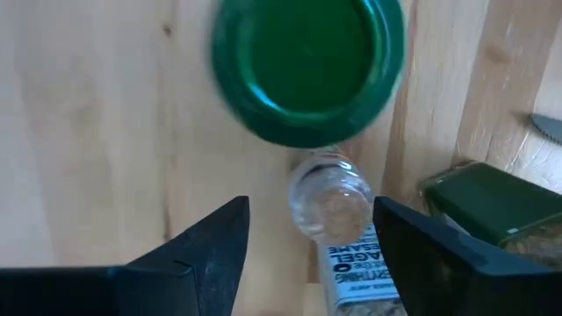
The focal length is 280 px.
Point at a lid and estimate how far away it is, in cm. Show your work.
Location: (309, 53)
Edge pixels: (215, 73), (398, 73)
Size in pixels = 398 - 215 = 183 px
True size ≈ 4.2 cm
Depth = focal length * true size / size in pixels = 280 * 4.2 / 183 = 6.4 cm
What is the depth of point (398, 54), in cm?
6.5
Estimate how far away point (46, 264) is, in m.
0.203
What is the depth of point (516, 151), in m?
0.185
